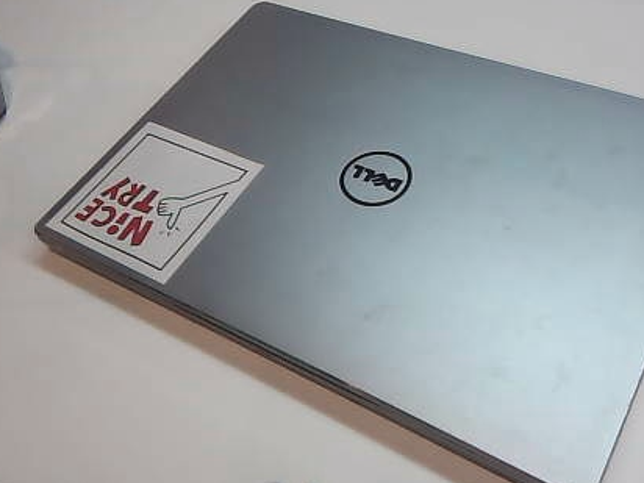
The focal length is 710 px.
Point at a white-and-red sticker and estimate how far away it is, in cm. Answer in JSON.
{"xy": [149, 207], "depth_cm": 40.3}
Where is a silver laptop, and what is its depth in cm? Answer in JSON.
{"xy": [447, 233], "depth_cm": 36.5}
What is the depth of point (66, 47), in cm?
54.1
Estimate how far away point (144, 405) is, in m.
0.350
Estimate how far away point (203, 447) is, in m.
0.333
